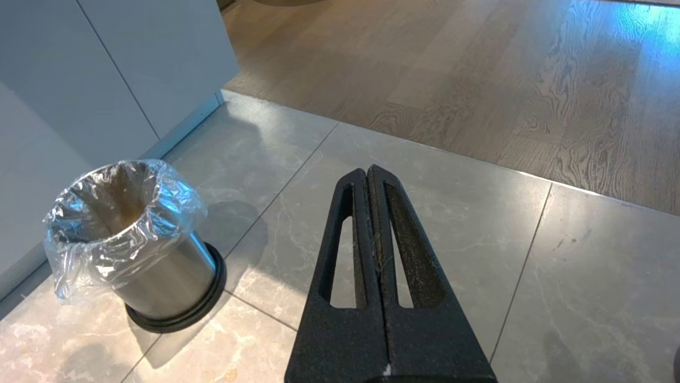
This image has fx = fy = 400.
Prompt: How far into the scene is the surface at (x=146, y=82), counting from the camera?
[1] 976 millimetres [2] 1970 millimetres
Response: [1] 976 millimetres

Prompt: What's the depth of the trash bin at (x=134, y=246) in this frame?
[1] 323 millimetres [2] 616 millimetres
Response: [2] 616 millimetres

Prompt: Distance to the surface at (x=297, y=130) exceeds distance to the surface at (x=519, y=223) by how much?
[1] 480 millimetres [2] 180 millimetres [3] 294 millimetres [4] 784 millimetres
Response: [3] 294 millimetres

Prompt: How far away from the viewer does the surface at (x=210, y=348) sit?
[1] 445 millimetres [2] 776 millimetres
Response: [2] 776 millimetres

